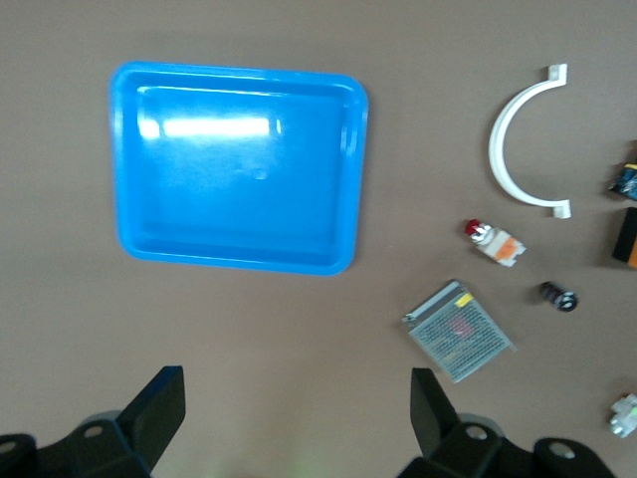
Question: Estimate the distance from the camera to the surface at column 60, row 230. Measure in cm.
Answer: About 57.3 cm

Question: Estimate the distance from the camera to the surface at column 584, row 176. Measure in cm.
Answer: About 52.7 cm

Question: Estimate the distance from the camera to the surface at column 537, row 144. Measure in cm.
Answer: About 51.9 cm

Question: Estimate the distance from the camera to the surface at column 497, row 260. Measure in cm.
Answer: About 53.1 cm

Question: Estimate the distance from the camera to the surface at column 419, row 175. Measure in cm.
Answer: About 53.5 cm

